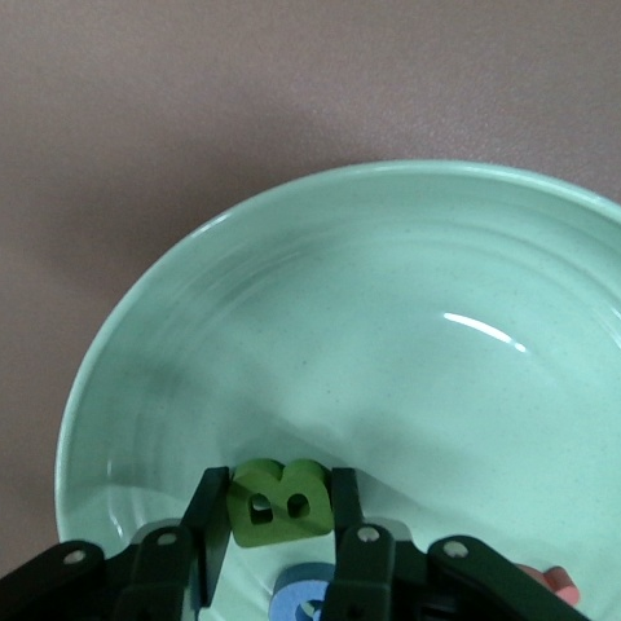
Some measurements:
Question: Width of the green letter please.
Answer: Around 3.0 cm

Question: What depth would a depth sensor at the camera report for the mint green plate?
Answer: Around 14.8 cm

